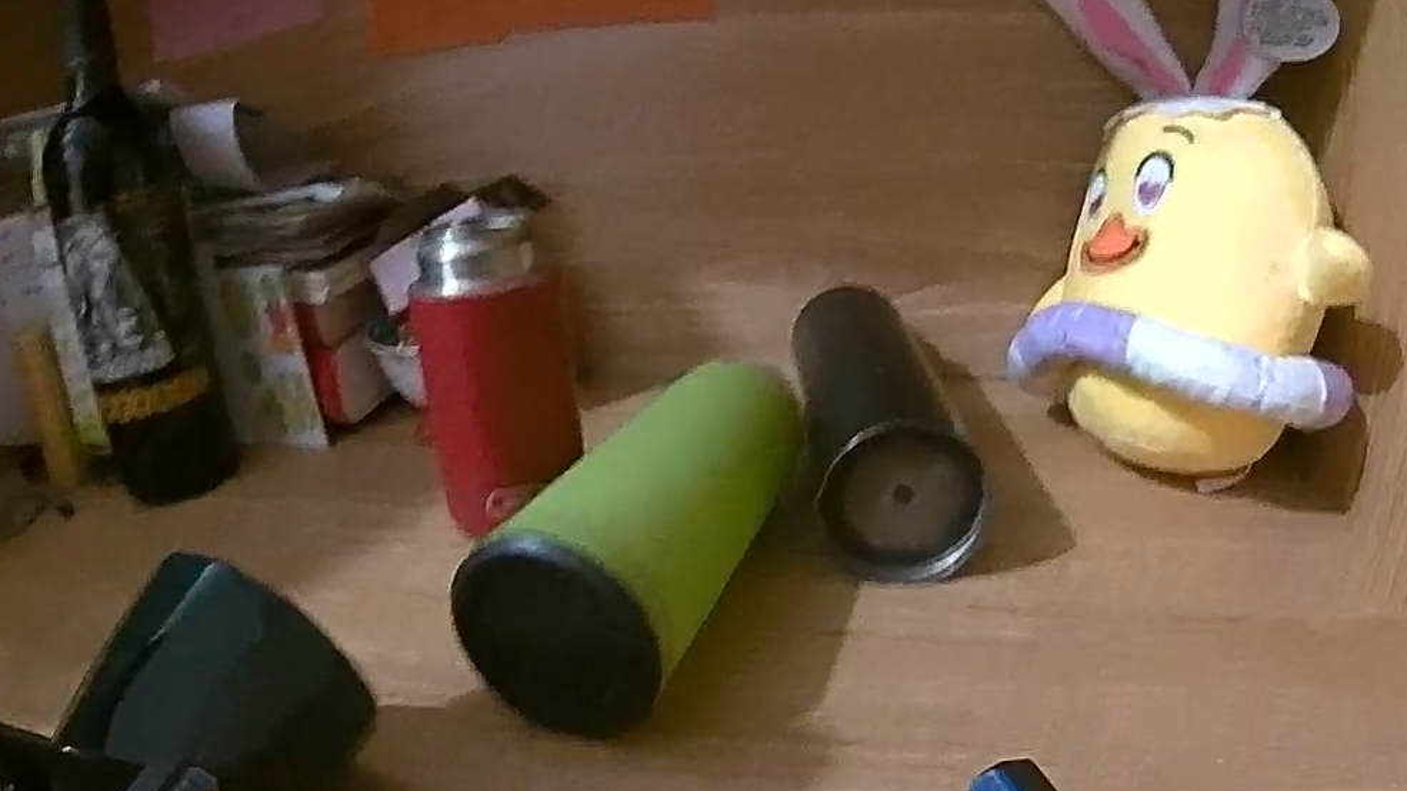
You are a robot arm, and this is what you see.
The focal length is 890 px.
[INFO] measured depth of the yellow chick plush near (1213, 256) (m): 0.279
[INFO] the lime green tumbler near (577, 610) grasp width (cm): 6.1
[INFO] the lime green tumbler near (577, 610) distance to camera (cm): 23.4
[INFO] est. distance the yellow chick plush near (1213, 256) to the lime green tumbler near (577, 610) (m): 0.290
